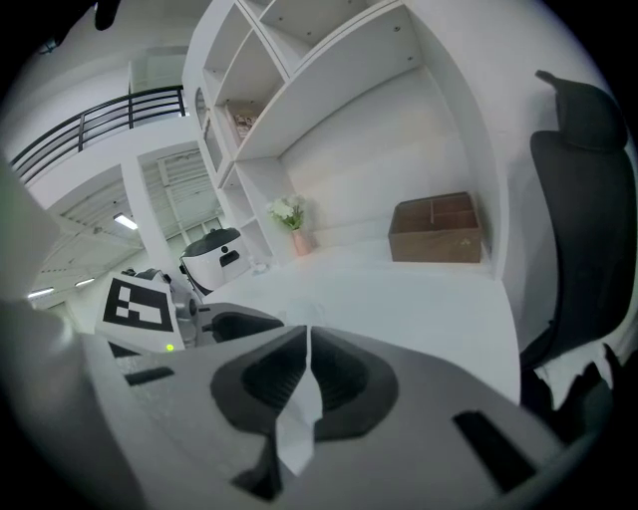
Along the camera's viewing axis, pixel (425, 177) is 347 mm out.
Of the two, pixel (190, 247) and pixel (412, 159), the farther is pixel (190, 247).
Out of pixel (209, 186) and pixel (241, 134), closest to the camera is pixel (241, 134).
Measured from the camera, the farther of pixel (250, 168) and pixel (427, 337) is pixel (250, 168).
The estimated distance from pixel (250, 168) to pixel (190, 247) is 816 mm.
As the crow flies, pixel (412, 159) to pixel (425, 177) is 65 mm.
